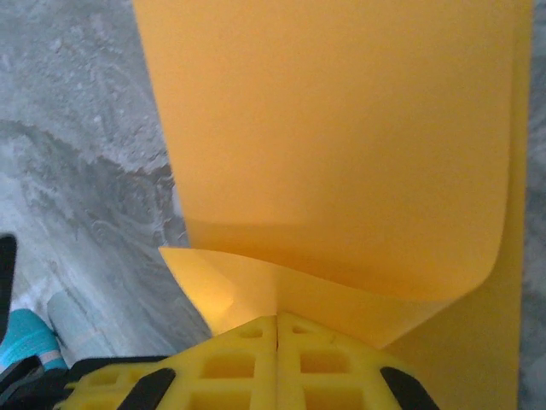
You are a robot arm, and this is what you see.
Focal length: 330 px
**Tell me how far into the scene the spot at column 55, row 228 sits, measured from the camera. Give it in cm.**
Close to 23.4 cm.

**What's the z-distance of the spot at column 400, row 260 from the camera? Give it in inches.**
I'd estimate 2.9 in.

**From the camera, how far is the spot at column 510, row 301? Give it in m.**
Close to 0.062 m.

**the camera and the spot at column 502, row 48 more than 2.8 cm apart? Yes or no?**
Yes

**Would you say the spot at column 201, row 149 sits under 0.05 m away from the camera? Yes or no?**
No

